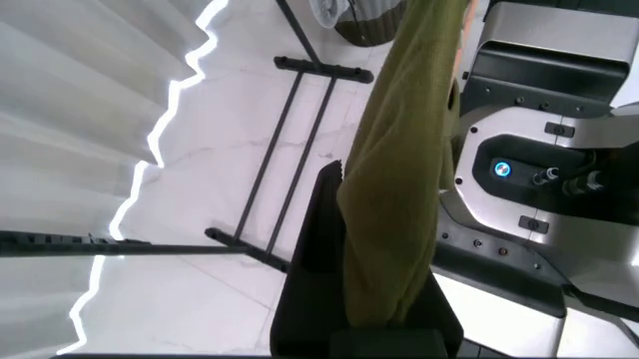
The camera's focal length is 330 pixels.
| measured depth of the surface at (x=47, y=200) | 1.112 metres. |
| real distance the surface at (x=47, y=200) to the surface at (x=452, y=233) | 1.329 metres. |
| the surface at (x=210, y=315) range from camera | 1.172 metres. |
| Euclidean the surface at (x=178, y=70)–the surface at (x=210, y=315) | 1.009 metres. |
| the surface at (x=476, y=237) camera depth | 0.348 metres. |
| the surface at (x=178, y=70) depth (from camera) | 1.379 metres. |
